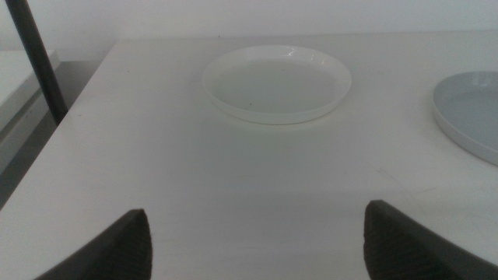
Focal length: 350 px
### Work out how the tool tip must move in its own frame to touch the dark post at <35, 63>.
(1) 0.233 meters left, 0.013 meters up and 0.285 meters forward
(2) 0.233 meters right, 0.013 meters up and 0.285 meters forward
1

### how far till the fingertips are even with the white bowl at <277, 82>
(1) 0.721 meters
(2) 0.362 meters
2

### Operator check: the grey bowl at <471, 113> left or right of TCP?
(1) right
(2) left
1

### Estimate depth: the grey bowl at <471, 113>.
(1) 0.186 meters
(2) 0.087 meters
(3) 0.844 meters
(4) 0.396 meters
4

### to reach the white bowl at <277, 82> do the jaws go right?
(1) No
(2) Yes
2

